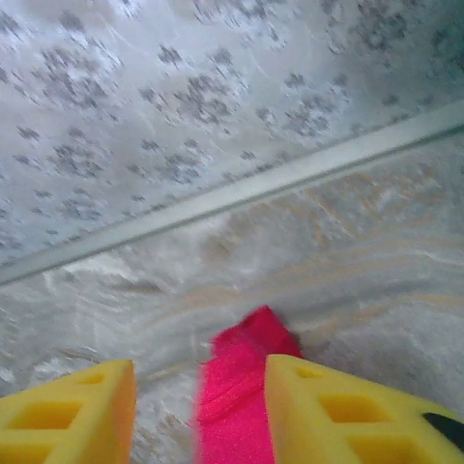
Relative to the gripper's fingertips, the red cloth strip at pixel x=239, y=388 is positioned 1 inch to the right, 6 inches down and 5 inches forward.
